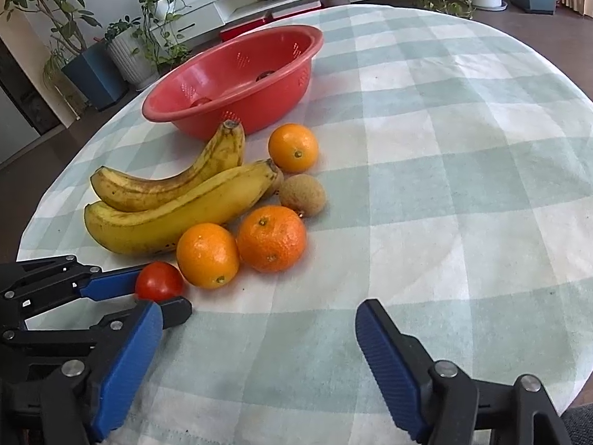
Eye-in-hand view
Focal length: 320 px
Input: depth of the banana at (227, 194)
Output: Around 7.7 inches.
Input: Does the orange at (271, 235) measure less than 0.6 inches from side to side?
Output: No.
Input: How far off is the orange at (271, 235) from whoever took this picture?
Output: Around 6.8 inches.
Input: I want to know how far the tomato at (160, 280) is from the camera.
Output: Around 7.3 inches.
